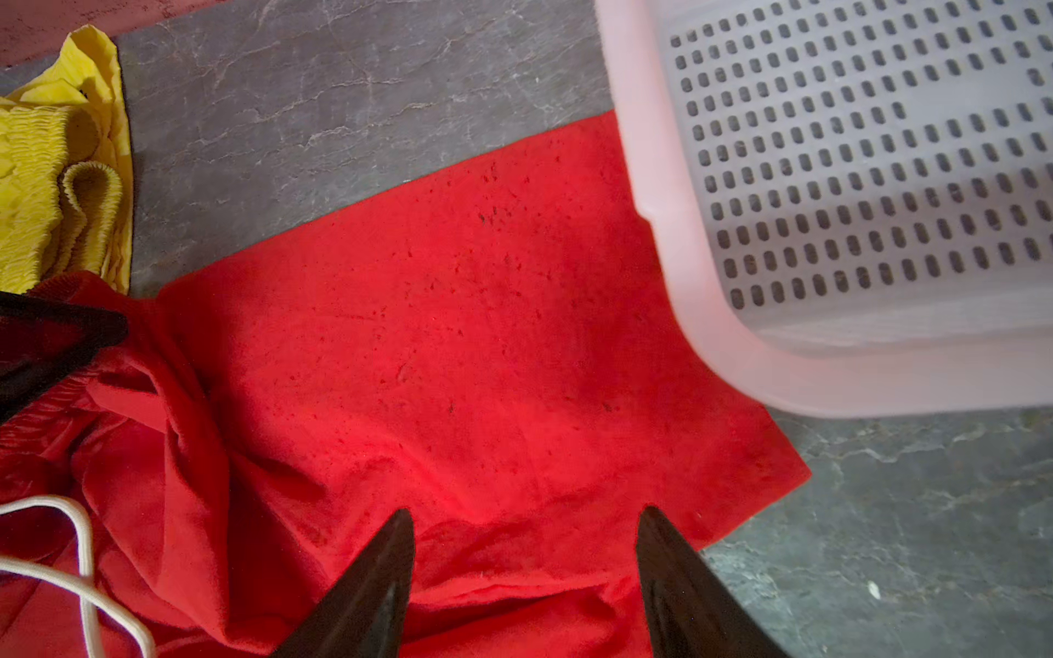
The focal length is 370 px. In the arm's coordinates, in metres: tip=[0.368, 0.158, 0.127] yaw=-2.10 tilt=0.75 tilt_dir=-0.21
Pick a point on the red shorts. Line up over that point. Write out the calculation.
Red shorts: at (456, 341)
Going straight down, the gripper lands at: (571, 473)
Offset right in the image ≈ -0.066 m
Offset up in the image ≈ 0.067 m
Image right, in the arm's axes = (cos(yaw), sin(yaw)) = (cos(-2.10), sin(-2.10)) = (-0.505, -0.863)
Image up, in the arm's axes = (-sin(yaw), cos(yaw)) = (0.863, -0.505)
Move = offset right × image right + offset up × image up = -0.066 × (-0.505, -0.863) + 0.067 × (0.863, -0.505) = (0.091, 0.023) m
New position = tip + move = (0.368, 0.158) + (0.091, 0.023) = (0.459, 0.181) m
Length of the move = √(0.091² + 0.023²) = 0.094 m
Lined up already (within 0.02 m)? 0.094 ≥ 0.02, so no
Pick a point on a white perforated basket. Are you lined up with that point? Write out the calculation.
White perforated basket: at (683, 256)
Going straight down, the gripper lands at: (571, 473)
Offset right in the image ≈ 0.049 m
Offset up in the image ≈ 0.069 m
Image right, in the arm's axes = (cos(yaw), sin(yaw)) = (cos(-2.10), sin(-2.10)) = (-0.505, -0.863)
Image up, in the arm's axes = (-sin(yaw), cos(yaw)) = (0.863, -0.505)
Move = offset right × image right + offset up × image up = 0.049 × (-0.505, -0.863) + 0.069 × (0.863, -0.505) = (0.035, -0.077) m
New position = tip + move = (0.368, 0.158) + (0.035, -0.077) = (0.403, 0.081) m
Length of the move = √(0.035² + (-0.077)²) = 0.085 m
Lined up (within 0.02 m)? 0.085 ≥ 0.02, so no
